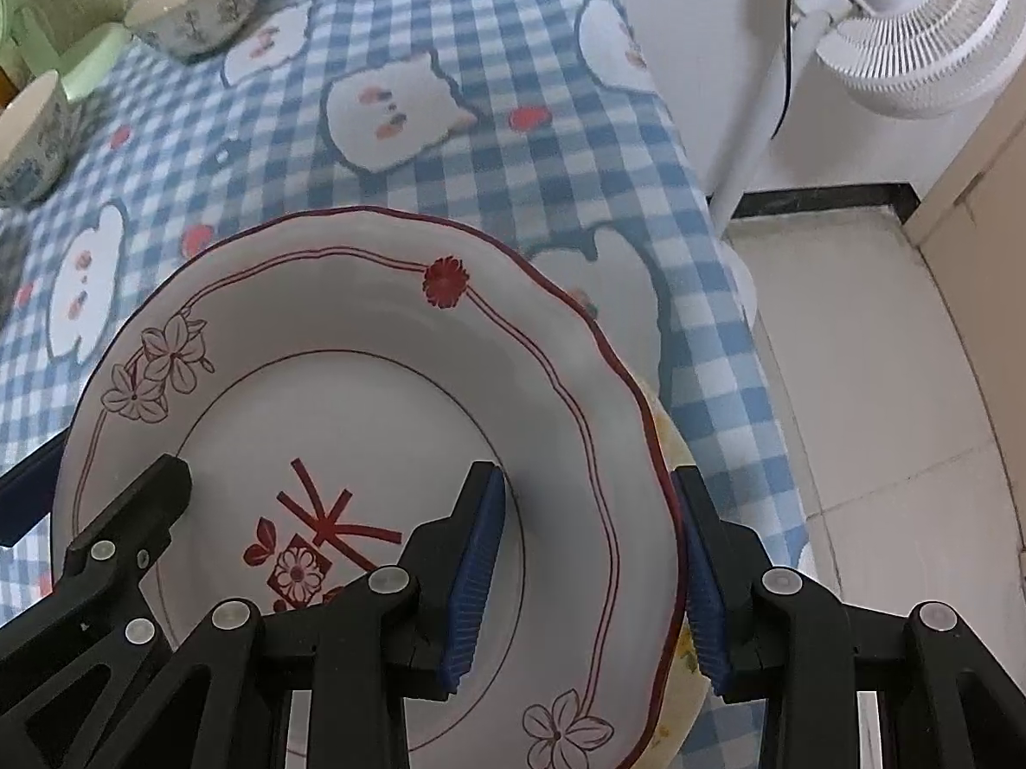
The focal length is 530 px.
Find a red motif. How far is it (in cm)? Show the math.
Position in the image: (445, 279)
Edges: (433, 304), (456, 258)
Apparent size = √((456 − 433)² + (304 − 258)²) = 51 px
Actual size ≈ 1.3 cm
Depth = focal length × actual size / apparent size = 530 × 1.3 / 51 = 13.5 cm
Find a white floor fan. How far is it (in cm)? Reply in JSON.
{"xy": [920, 10], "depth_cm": 36.6}
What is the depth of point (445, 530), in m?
0.09
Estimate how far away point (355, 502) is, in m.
0.12
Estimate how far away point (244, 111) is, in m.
0.27
